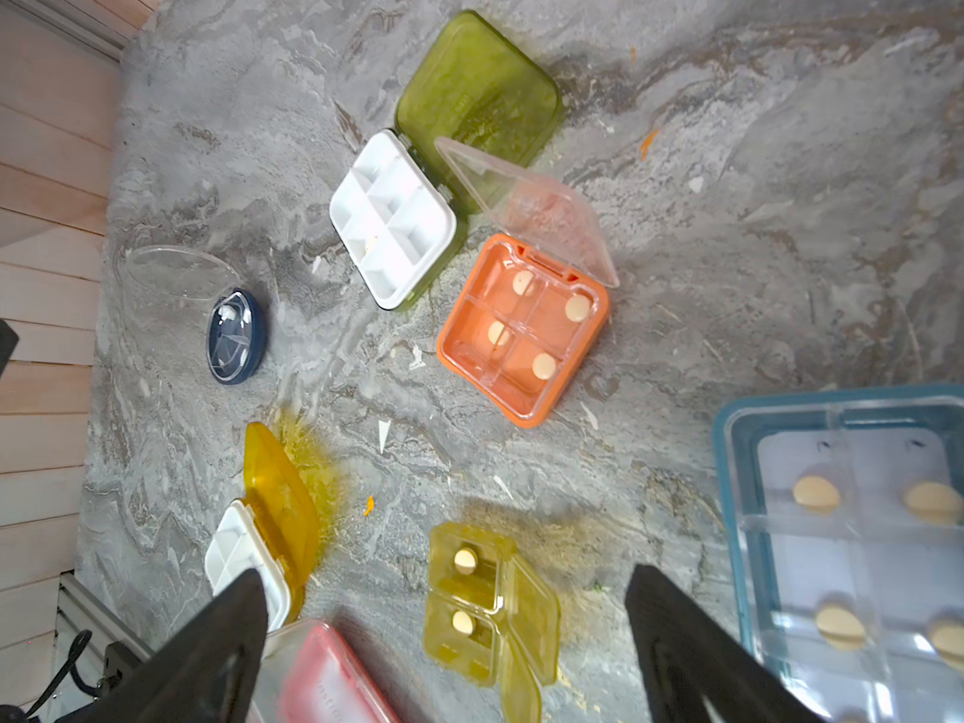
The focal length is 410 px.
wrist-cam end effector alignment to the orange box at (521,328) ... 0.03 m right, 0.01 m up
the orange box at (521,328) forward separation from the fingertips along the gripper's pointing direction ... 0.12 m
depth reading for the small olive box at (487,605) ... 0.18 m
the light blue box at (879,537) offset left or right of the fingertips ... 0.14 m right
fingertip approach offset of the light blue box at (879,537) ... 0.03 m
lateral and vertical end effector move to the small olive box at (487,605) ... 0.01 m right, 0.08 m down
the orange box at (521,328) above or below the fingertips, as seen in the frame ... above
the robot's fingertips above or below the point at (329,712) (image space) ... above
